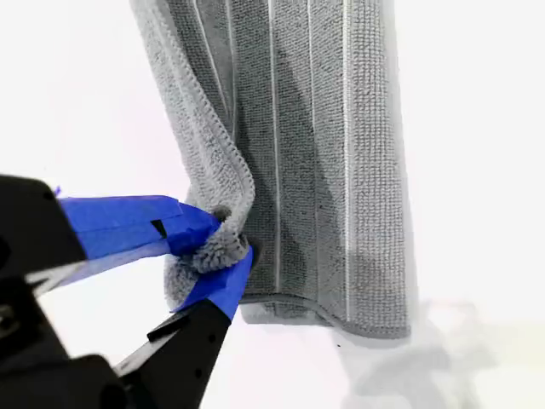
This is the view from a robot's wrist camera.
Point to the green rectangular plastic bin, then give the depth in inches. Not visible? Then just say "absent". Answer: absent
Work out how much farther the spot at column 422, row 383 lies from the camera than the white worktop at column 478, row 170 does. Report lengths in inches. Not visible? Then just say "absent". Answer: 1.1 in
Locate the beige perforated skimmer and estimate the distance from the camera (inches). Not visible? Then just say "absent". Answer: absent
